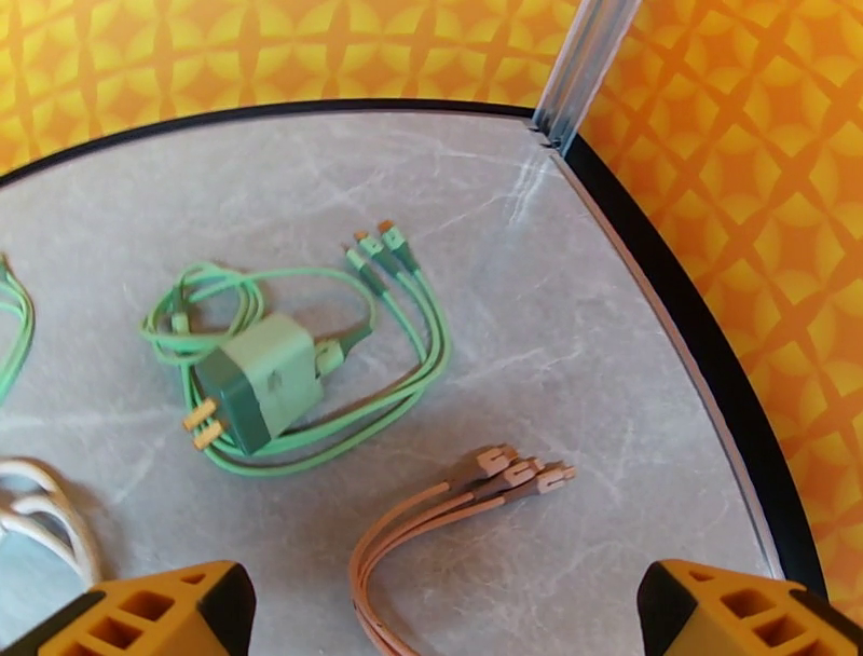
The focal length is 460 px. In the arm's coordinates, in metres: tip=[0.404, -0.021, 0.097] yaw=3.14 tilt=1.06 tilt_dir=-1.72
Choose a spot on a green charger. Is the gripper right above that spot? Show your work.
Green charger: at (264, 388)
Going straight down, the gripper lands at: (398, 592)
Offset right in the image ≈ -0.057 m
Offset up in the image ≈ 0.067 m
Image right, in the arm's axes = (cos(yaw), sin(yaw)) = (cos(3.14), sin(3.14)) = (-1.000, 0.002)
Image up, in the arm's axes = (-sin(yaw), cos(yaw)) = (-0.002, -1.000)
Move = offset right × image right + offset up × image up = -0.057 × (-1.000, 0.002) + 0.067 × (-0.002, -1.000) = (0.057, -0.067) m
New position = tip + move = (0.404, -0.021) + (0.057, -0.067) = (0.461, -0.088) m
Length of the move = √(0.057² + (-0.067)²) = 0.088 m
Lined up (within 0.02 m)? 0.088 ≥ 0.02, so no
